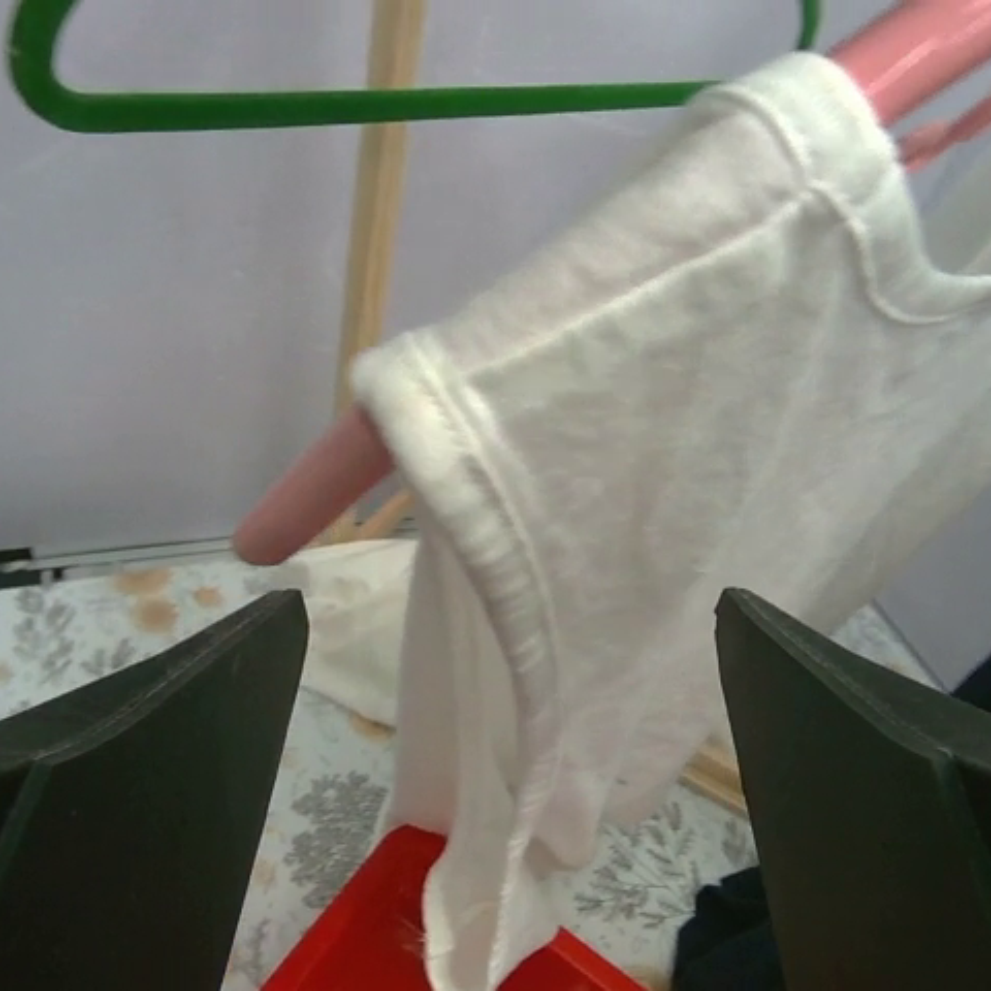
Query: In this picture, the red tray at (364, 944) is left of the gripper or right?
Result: left
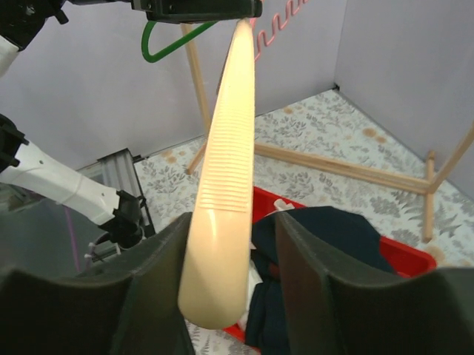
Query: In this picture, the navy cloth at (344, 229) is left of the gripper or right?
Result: right
